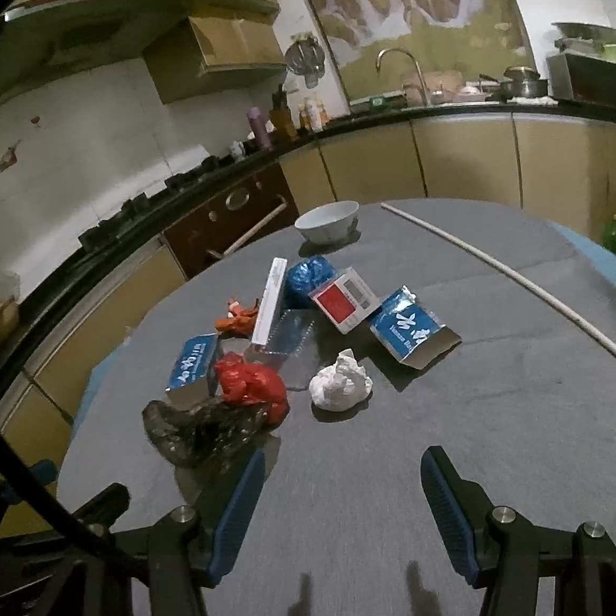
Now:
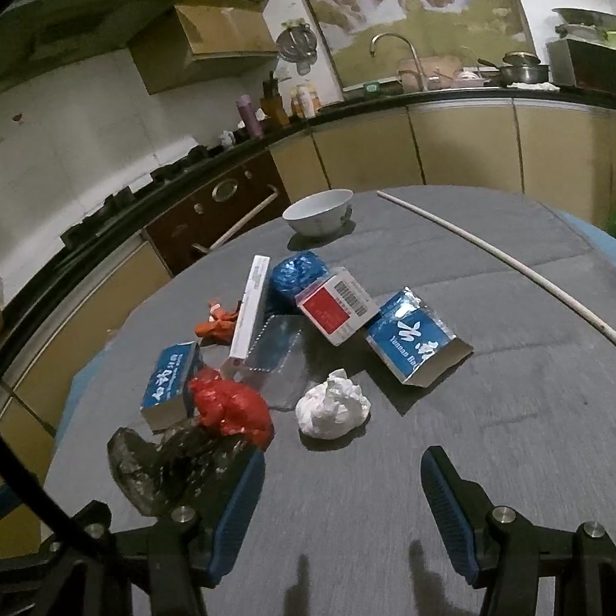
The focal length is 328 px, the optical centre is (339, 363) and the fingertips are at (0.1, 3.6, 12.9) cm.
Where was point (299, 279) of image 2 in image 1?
[312, 279]
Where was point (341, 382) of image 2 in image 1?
[349, 360]
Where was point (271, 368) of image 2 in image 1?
[288, 352]
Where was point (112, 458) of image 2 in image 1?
[146, 424]
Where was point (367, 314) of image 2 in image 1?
[371, 307]
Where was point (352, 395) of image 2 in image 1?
[358, 371]
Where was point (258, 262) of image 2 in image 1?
[277, 263]
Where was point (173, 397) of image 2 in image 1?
[197, 379]
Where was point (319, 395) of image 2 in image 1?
[329, 374]
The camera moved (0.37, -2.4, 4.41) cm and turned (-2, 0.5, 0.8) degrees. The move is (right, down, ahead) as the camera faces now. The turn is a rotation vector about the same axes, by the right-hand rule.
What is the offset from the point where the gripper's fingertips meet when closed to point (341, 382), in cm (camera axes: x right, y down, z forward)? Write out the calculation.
Same point in image 1: (349, 360)
Lens distortion: small
Corrected for the turn = (349, 360) rotated by (2, -0.5, -0.8) degrees = (346, 348)
Parallax in y = 348 − 382 = -34 px
Pixels from centre = 348 − 363 = -15 px
Depth = (focal length × move down − pixels from centre × move ahead) / parallax = (328 × (-2.4) − (-15) × 4.41) / (-34) = (-787.2 − (-66.15)) / (-34) = -721.05 / (-34) = 21.2 cm
Right of the camera = (x − centre x) × depth / focal length = (341 − 339) × 21.2 / 328 = 0.1 cm
Down from the camera = (y − centre y) × depth / focal length = (382 − 363) × 21.2 / 328 = 1.2 cm
Offset = (right, down, depth) − fingertips = (0.1, 1.2, 21.2) − (0.1, 3.6, 12.9) = (0.0, -2.4, 8.3) cm
Would closing now pinch that exact spot? no
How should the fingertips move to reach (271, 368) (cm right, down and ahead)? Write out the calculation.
Same point in image 1: (288, 352)
Lens distortion: small
Corrected for the turn = (288, 352) rotated by (2, -0.5, -0.8) degrees = (285, 341)
Parallax in y = 341 − 368 = -27 px
Pixels from centre = 341 − 363 = -22 px
Depth = (focal length × move down − pixels from centre × move ahead) / parallax = (328 × (-2.4) − (-22) × 4.41) / (-27) = (-787.2 − (-97.02)) / (-27) = -690.18 / (-27) = 25.6 cm
Right of the camera = (x − centre x) × depth / focal length = (271 − 339) × 25.6 / 328 = -5.3 cm
Down from the camera = (y − centre y) × depth / focal length = (368 − 363) × 25.6 / 328 = 0.4 cm
Offset = (right, down, depth) − fingertips = (-5.3, 0.4, 25.6) − (0.1, 3.6, 12.9) = (-5.4, -3.2, 12.7) cm
Would closing now pinch that exact spot? no
